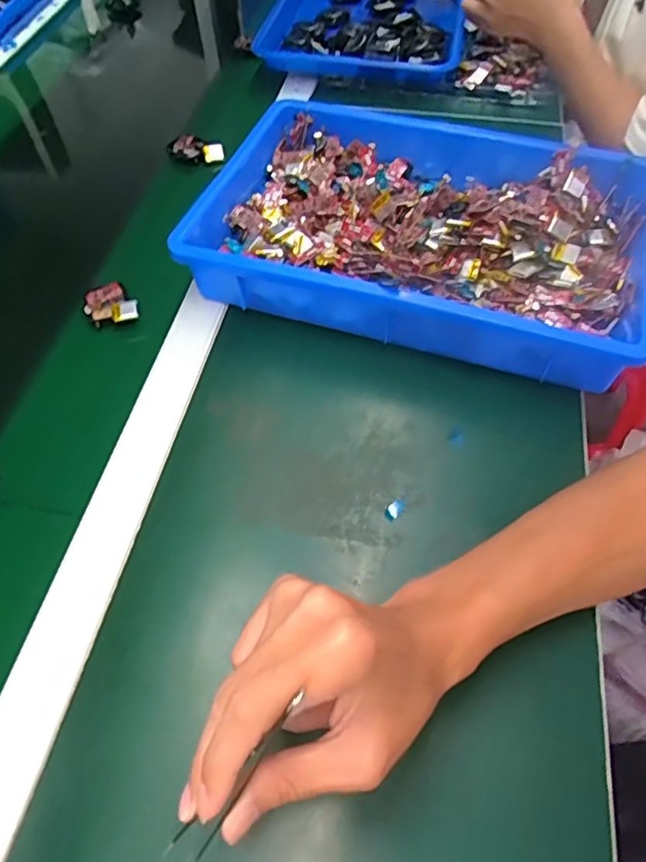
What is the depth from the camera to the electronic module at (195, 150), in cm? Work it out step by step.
Edge pixels: (166, 148), (225, 152)
True size across the view ≈ 6.5 cm
Size in the image = √((225 − 166)² + (152 − 148)²) = 59 px
Focal length ≈ 580 px
Depth = focal length × true size ÷ size in the image = 580 × 6.5 ÷ 59 = 63.9 cm
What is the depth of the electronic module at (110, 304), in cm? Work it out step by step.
Edge pixels: (82, 307), (138, 307)
True size across the view ≈ 4.9 cm
Size in the image = 138 − 82 = 56 px
Depth = focal length × true size ÷ size in the image = 580 × 4.9 ÷ 56 = 50.8 cm
